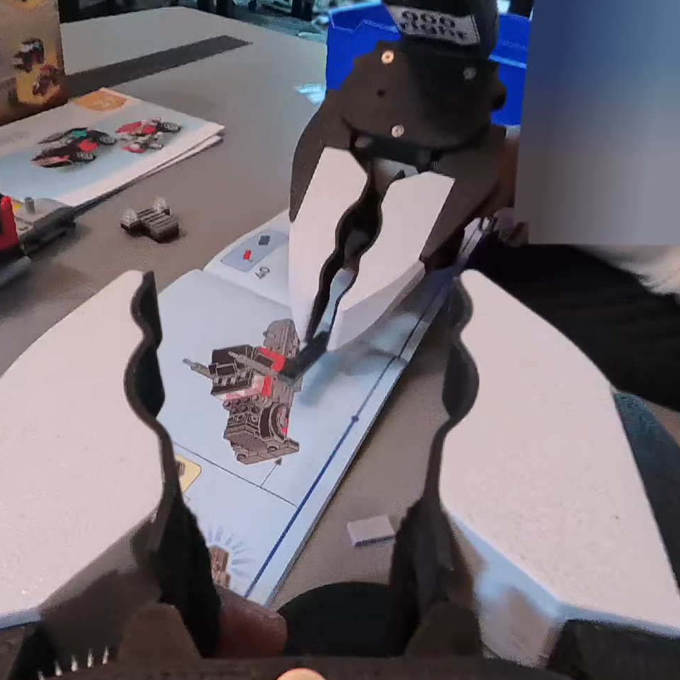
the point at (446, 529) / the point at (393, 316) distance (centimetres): 24.5
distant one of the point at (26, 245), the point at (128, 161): point at (128, 161)
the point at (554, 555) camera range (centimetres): 6.8
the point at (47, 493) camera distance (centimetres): 7.2
